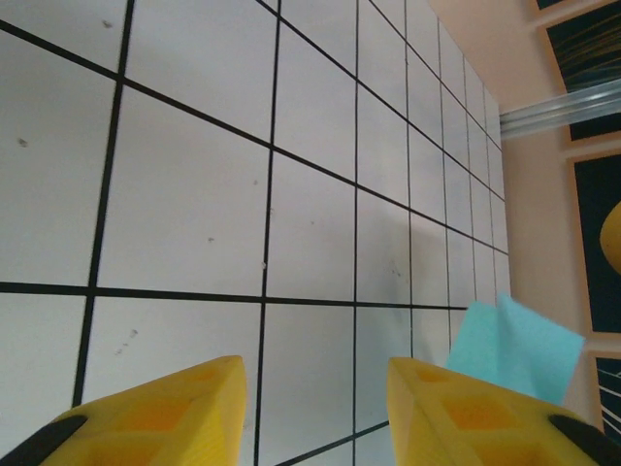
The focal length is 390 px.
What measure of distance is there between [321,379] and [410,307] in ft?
0.490

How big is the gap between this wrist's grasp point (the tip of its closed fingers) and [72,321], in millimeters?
116

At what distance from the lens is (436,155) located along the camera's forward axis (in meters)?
0.475

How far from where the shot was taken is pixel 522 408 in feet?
0.215

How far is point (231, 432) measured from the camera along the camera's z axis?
0.080 metres

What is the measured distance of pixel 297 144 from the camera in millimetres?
274

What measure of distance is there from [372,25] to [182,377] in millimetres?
393

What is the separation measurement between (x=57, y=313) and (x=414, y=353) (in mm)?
319

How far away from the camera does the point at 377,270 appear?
1.123 feet

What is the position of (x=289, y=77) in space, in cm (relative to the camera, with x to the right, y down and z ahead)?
(-1.4, -11.3, 27.5)

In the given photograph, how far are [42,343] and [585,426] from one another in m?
0.171

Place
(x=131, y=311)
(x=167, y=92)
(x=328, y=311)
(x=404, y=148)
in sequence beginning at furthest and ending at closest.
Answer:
(x=404, y=148) → (x=328, y=311) → (x=167, y=92) → (x=131, y=311)

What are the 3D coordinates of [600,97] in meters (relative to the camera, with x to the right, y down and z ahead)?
(0.522, -0.246, 0.680)

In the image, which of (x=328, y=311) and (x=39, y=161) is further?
(x=328, y=311)

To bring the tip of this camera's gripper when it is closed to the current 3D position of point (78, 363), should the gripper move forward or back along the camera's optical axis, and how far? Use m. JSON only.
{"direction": "forward", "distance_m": 0.062}

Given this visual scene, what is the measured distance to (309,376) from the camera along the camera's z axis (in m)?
0.261

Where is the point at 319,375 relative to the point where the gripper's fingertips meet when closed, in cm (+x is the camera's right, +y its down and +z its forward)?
(0.6, 6.4, 17.5)

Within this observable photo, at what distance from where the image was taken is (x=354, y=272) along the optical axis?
0.314 metres

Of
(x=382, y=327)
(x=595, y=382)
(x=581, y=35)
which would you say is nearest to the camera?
(x=382, y=327)

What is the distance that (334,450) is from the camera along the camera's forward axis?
0.272 m

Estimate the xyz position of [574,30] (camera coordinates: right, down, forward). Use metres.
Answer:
(0.386, -0.297, 0.552)

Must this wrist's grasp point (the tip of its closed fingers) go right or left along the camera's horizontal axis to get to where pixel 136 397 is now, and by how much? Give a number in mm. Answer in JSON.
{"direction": "left", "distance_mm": 33}

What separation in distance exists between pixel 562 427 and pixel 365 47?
369 mm

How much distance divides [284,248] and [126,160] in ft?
0.365

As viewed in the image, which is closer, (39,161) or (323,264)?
(39,161)

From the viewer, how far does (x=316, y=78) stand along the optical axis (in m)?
0.300

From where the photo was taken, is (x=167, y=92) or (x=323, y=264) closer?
(x=167, y=92)
